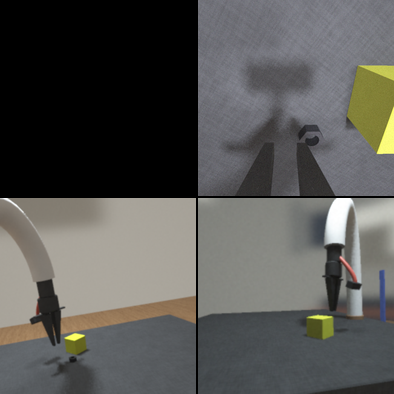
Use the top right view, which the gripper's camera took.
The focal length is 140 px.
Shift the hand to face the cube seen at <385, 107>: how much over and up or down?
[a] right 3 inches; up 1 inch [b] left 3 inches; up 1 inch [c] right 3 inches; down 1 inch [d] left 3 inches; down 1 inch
[a] right 3 inches; up 1 inch
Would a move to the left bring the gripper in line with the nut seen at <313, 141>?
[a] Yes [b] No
[b] No
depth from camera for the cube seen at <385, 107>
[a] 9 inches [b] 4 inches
[b] 4 inches
